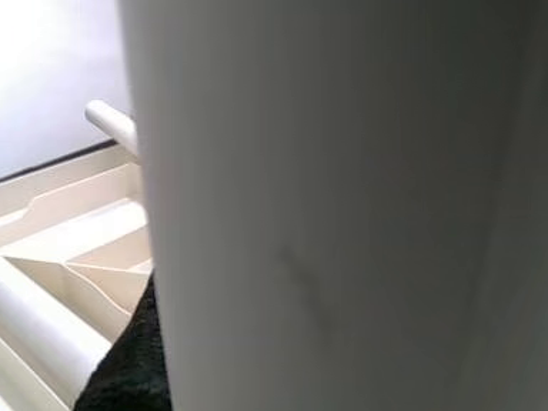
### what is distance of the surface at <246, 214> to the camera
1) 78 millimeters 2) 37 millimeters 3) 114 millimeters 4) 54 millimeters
4) 54 millimeters

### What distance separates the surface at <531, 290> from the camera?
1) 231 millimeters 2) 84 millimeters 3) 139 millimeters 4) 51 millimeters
4) 51 millimeters

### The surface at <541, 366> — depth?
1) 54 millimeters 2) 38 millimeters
1) 54 millimeters

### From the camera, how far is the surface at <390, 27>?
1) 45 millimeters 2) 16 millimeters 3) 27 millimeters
1) 45 millimeters

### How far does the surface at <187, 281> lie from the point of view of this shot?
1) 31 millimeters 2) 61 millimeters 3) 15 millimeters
2) 61 millimeters

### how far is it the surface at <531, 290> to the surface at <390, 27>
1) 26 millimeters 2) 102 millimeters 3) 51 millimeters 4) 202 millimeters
1) 26 millimeters

